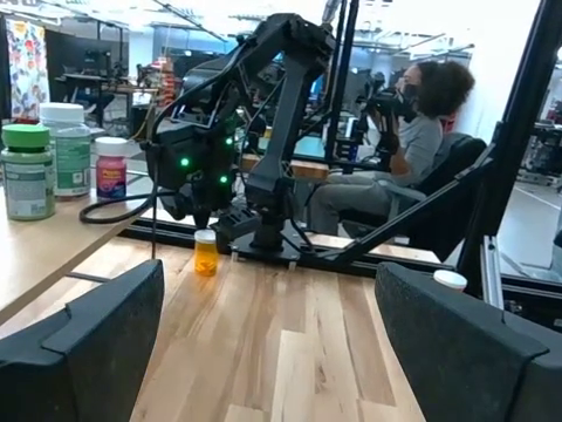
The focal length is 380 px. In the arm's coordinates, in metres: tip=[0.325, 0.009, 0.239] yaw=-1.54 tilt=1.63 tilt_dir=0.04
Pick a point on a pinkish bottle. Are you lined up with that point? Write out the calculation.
Pinkish bottle: pixel (110, 168)
Spot straight below the gripper: below the image
Offset right in the image ≈ -0.178 m
Offset up in the image ≈ 0.378 m
Image right, in the arm's axes = (cos(yaw), sin(yaw)) = (cos(-1.54), sin(-1.54)) = (0.031, -1.000)
Image up, in the arm's axes = (-sin(yaw), cos(yaw)) = (1.000, 0.031)
Move = offset right × image right + offset up × image up = -0.178 × (0.031, -1.000) + 0.378 × (1.000, 0.031) = (0.372, 0.190) m
Goal = tip + move = (0.325, 0.009) + (0.372, 0.190) = (0.697, 0.199) m
Length of the move = √(0.372² + 0.190²) = 0.418 m
Lined up (within 0.02 m)? 0.418 ≥ 0.02, so no
